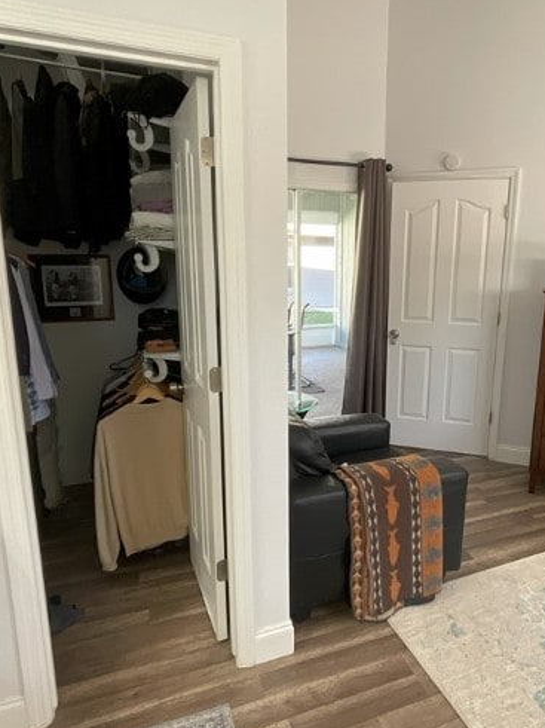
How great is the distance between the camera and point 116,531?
8.14 feet

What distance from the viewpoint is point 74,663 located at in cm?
201

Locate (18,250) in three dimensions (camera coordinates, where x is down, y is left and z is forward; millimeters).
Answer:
(-670, 1470, 3090)

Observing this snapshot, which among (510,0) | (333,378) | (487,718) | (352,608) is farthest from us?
(333,378)

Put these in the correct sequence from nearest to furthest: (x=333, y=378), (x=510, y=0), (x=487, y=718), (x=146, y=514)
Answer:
(x=487, y=718) < (x=146, y=514) < (x=510, y=0) < (x=333, y=378)

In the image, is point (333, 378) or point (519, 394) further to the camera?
point (333, 378)

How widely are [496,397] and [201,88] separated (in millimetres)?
2953

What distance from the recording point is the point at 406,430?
391cm

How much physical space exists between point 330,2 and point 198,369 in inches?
115

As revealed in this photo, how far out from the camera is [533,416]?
3.20m

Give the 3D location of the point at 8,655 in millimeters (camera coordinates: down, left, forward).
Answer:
(940, 835, 1689)

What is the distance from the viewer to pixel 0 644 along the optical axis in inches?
66.1

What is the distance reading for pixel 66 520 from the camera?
304cm

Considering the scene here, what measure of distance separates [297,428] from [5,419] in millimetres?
1125

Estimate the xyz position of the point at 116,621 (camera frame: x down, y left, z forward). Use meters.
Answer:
(1.11, 0.66, 2.21)

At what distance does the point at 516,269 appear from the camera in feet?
11.1

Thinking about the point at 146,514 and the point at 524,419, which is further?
the point at 524,419

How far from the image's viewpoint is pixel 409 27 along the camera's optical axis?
3.43 meters

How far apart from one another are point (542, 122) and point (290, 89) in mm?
1750

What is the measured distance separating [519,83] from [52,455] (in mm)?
3863

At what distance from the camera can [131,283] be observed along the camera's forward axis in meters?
3.20

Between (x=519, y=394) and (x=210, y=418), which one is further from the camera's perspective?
(x=519, y=394)

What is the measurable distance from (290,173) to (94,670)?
122 inches
